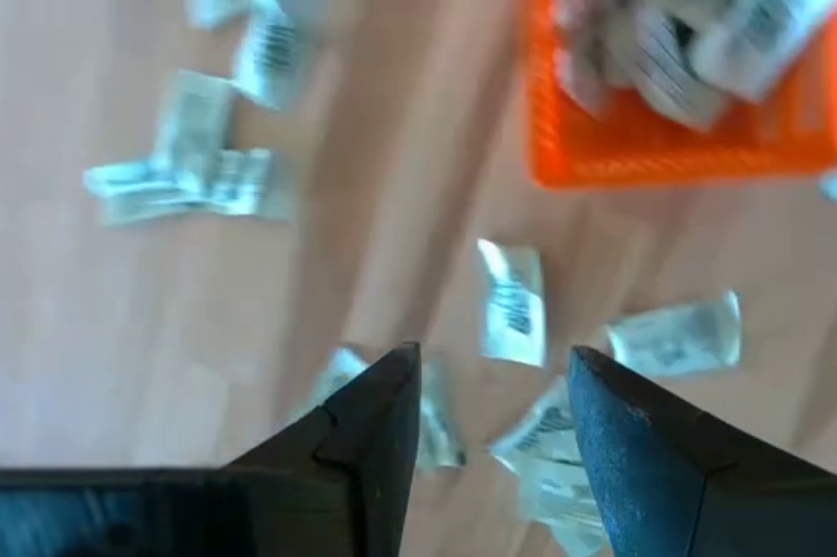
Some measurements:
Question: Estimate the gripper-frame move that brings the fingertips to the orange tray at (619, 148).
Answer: Right: 6.7 cm, up: 3.5 cm, forward: 14.9 cm.

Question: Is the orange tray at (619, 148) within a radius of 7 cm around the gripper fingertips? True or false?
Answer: False.

